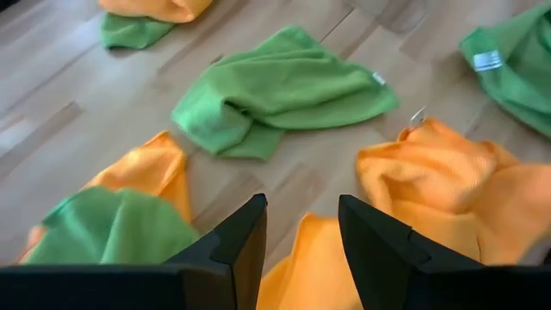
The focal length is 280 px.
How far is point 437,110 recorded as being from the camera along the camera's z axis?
361 millimetres

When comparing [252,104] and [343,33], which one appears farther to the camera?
[343,33]

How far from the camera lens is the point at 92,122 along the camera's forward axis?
34.5 cm

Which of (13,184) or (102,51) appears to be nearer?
(13,184)

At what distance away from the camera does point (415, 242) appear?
0.067 m

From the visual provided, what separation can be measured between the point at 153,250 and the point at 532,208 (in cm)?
38.2

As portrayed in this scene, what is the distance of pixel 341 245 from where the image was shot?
0.241m

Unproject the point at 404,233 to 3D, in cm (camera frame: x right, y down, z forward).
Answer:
(3.3, 2.0, 7.2)

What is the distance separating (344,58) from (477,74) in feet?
0.602

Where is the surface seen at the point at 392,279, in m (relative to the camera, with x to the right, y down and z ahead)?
(0.027, 0.029, 0.066)

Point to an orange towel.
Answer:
(302, 276)

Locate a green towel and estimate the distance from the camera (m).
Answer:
(112,227), 0.241 m

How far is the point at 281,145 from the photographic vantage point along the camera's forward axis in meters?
0.340

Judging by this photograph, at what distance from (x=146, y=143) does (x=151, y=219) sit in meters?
0.107

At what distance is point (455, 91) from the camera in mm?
370

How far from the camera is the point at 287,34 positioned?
1.231 feet

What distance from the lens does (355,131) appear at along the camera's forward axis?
0.348 m

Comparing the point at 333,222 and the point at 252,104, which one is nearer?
the point at 333,222

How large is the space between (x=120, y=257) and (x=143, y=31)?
0.976 ft
